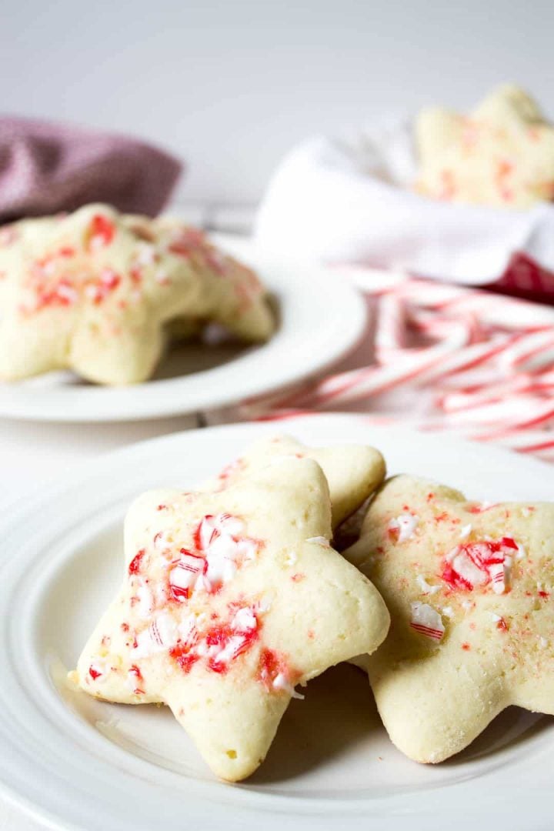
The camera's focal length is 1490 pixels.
- I want to know how far the spot at 389,579 is from the camera.
(A) 35.7 cm (B) 60.2 cm
- (A) 35.7 cm
- Let me check the distance from the spot at 58,649 to the star-shaped cookie at 230,610.
(A) 3.7 cm (B) 6.0 cm (C) 2.3 cm
- (B) 6.0 cm
- How far from the spot at 16,665 is the spot at 389,579?
(A) 4.9 cm (B) 9.2 cm
- (B) 9.2 cm
- What's the depth of the star-shaped cookie at 230,610 in this frame?
(A) 17.5 cm (B) 66.5 cm (C) 34.1 cm
- (C) 34.1 cm
- Along the viewing direction, how far away is the spot at 58,649?
(A) 123.0 cm (B) 221.8 cm (C) 68.2 cm (D) 37.8 cm
- (D) 37.8 cm
- Work out how far the spot at 517,639 is from the camera's viewpoint.
(A) 16.3 cm (B) 34.4 cm (C) 7.7 cm (D) 3.7 cm
- (B) 34.4 cm
